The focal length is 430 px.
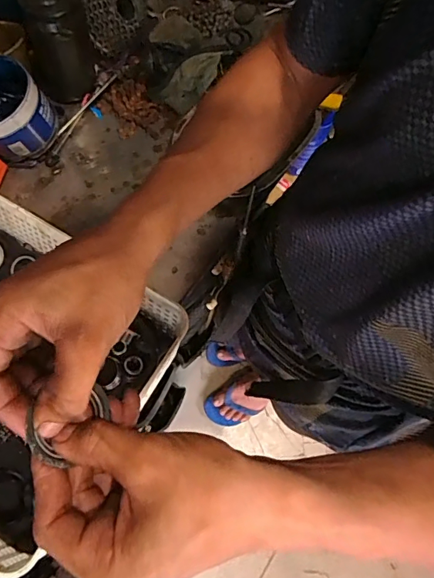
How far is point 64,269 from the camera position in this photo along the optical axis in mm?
238

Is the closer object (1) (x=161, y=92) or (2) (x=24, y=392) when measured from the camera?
(2) (x=24, y=392)

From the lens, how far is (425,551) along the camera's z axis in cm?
29.3

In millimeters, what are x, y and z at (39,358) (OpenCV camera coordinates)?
(-119, 43, 282)

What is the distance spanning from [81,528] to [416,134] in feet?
0.88

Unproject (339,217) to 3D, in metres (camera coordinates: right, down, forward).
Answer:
(0.083, -0.054, 0.311)

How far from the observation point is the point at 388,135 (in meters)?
0.25

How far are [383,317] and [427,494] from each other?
0.11m

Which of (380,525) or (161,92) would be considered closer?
(380,525)

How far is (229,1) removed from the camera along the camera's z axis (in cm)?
65.4

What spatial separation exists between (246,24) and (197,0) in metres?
0.09

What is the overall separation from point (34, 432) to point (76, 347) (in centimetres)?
5.6

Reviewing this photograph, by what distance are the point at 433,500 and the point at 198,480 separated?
15.4 cm

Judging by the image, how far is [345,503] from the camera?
0.27 meters

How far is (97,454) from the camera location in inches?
9.52

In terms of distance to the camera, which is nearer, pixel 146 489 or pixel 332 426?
pixel 146 489

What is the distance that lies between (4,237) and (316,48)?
410mm

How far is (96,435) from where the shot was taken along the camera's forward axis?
0.799 feet

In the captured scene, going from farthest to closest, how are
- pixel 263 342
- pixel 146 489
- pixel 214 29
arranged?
pixel 214 29
pixel 263 342
pixel 146 489

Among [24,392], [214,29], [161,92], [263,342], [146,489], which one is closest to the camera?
[146,489]

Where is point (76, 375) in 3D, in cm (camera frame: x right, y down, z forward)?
(-7.7, 4.4, 23.5)

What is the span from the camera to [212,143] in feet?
1.01

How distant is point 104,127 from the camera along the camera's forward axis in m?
0.59
